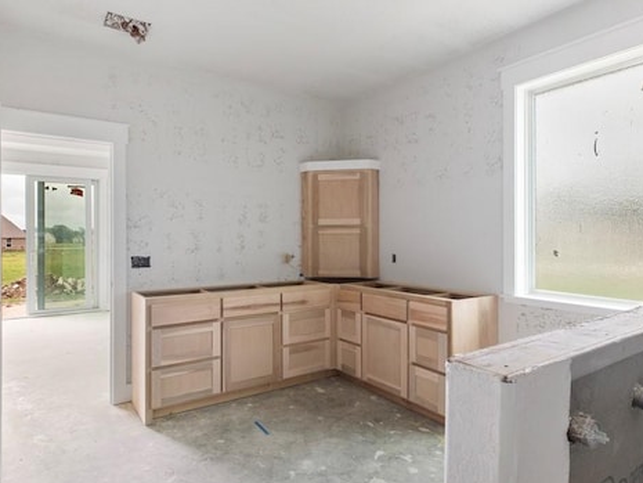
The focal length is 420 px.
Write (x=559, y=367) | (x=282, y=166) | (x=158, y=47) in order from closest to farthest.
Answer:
(x=559, y=367) → (x=158, y=47) → (x=282, y=166)

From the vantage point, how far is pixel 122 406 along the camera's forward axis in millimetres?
3203

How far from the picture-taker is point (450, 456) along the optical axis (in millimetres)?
684

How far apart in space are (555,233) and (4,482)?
3.55 metres

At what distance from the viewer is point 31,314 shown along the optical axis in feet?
21.1

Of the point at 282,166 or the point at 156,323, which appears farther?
the point at 282,166

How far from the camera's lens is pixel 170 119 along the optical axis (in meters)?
3.51

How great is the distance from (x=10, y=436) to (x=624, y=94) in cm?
433

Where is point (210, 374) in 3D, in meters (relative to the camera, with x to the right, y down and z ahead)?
(-0.83, 1.00, 3.18)

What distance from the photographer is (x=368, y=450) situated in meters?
2.55

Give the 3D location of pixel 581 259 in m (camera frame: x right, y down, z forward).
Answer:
(1.66, 0.11, 2.71)

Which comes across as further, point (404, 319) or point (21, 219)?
point (21, 219)

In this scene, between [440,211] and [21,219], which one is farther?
[21,219]

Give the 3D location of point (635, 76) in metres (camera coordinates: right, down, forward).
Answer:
(1.81, -0.95, 2.44)

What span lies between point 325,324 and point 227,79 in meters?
2.35

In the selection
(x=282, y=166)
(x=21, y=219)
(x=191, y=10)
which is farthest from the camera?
(x=21, y=219)

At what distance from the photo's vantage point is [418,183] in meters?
3.67

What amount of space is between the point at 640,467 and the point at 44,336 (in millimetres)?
5986

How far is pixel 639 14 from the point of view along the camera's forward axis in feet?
7.53

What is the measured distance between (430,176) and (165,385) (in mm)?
2620

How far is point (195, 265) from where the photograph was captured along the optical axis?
3627 mm

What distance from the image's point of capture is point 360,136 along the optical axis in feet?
14.0

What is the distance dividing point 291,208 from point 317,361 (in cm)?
148
